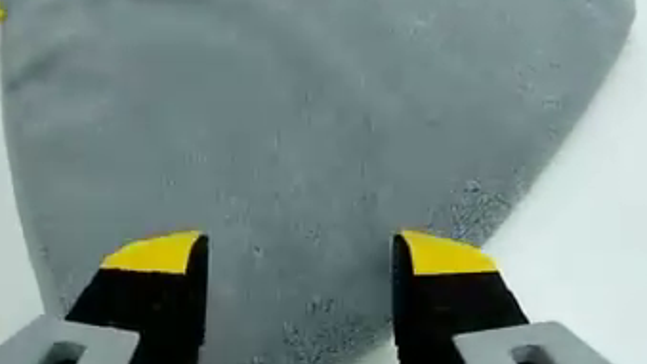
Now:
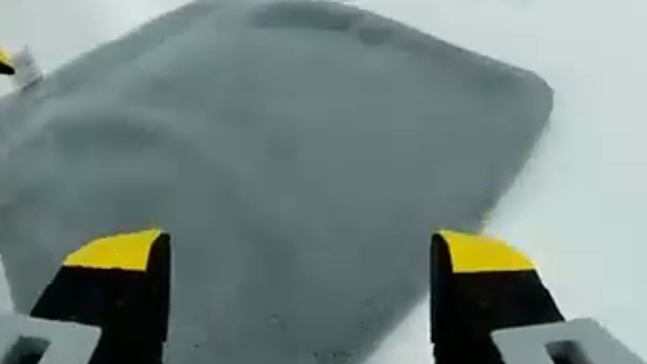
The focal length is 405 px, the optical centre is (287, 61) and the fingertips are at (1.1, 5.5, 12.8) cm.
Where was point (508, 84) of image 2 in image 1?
out of view
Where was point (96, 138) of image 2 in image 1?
out of view
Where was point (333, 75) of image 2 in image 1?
out of view
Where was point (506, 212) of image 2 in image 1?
[591, 119]
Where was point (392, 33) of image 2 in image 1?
out of view
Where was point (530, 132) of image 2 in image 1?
[616, 34]
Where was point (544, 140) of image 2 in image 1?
[629, 48]
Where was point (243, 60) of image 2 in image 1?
out of view
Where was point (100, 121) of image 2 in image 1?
out of view
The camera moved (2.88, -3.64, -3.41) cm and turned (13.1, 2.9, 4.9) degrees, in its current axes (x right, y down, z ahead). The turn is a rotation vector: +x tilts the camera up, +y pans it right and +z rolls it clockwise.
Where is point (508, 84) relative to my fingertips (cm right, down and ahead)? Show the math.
In image 1: out of view, so can't triangulate
Estimated depth: about 27.7 cm
Right of the camera: about 16.9 cm
Down from the camera: about 1.8 cm
Offset = (right, down, depth) - fingertips = (16.9, 1.8, 27.7) - (1.1, 5.5, 12.8) = (15.8, -3.7, 14.9) cm
Between the fingers? no
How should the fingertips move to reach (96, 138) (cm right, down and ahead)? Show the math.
In image 1: out of view, so can't triangulate
Estimated depth: about 28.9 cm
Right of the camera: about -15.0 cm
Down from the camera: about 6.1 cm
Offset = (right, down, depth) - fingertips = (-15.0, 6.1, 28.9) - (1.1, 5.5, 12.8) = (-16.1, 0.6, 16.1) cm
Between the fingers? no
